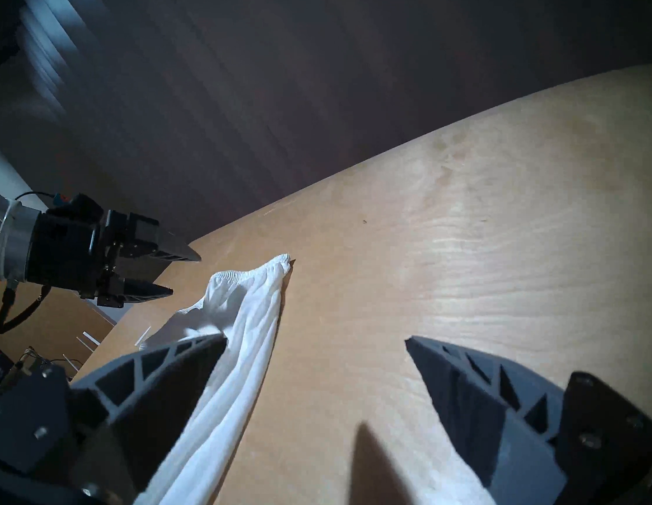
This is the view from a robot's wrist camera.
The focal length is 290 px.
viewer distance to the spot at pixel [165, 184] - 1741 millimeters.
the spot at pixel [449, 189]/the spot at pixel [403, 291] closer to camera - The spot at pixel [403, 291].
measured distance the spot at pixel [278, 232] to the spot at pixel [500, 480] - 426 millimeters.
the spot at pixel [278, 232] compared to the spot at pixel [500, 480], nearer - The spot at pixel [500, 480].
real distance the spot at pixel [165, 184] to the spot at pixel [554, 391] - 2063 millimeters.
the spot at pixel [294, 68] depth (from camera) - 933 millimeters.
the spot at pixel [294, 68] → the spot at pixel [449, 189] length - 915 millimeters.
